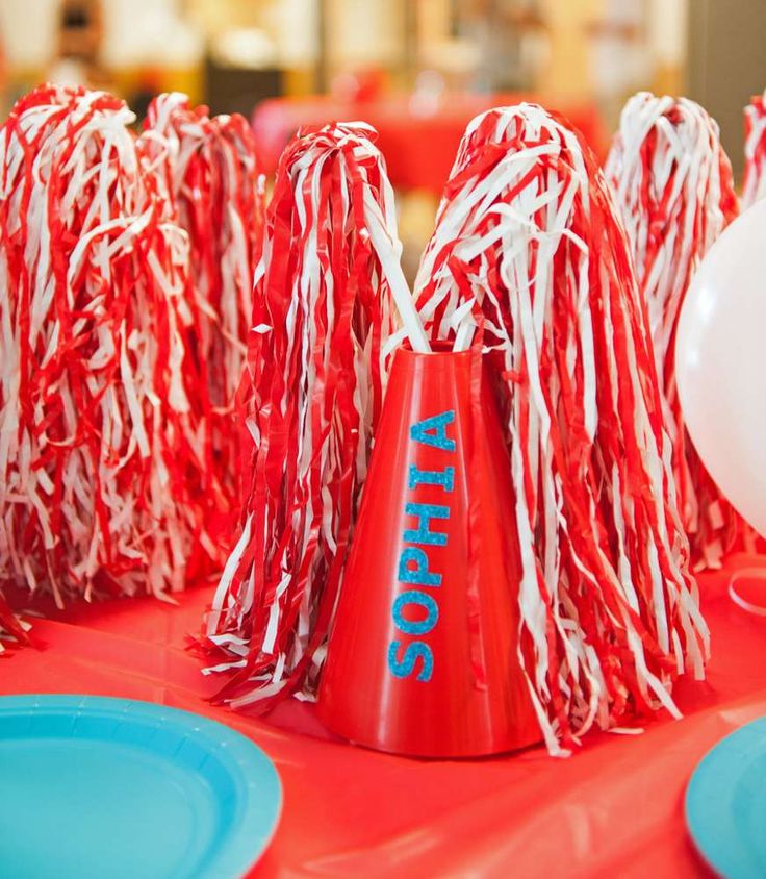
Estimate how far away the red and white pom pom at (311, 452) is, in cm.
77.1
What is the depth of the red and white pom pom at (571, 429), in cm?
70.8
